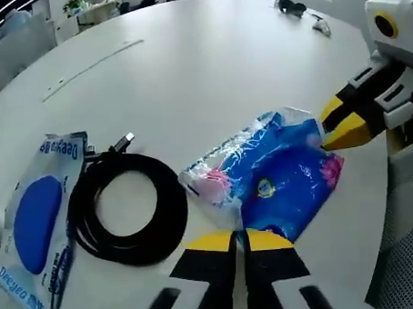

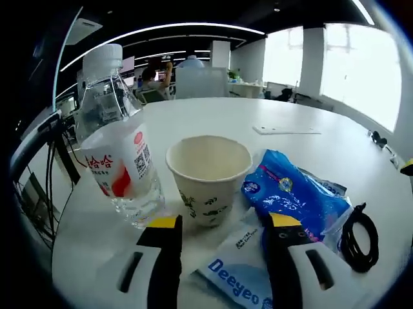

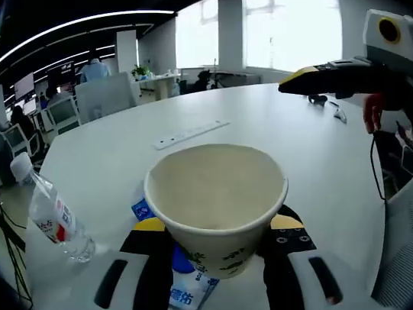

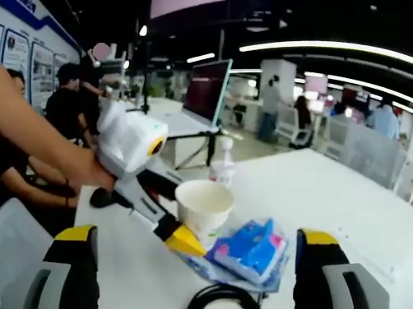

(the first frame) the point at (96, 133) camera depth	8.5 inches
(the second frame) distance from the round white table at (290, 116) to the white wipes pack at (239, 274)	25.4 inches
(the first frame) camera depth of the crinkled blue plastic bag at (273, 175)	6.0 inches
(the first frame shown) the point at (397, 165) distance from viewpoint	6.3 inches
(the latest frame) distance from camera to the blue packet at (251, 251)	10.0 inches
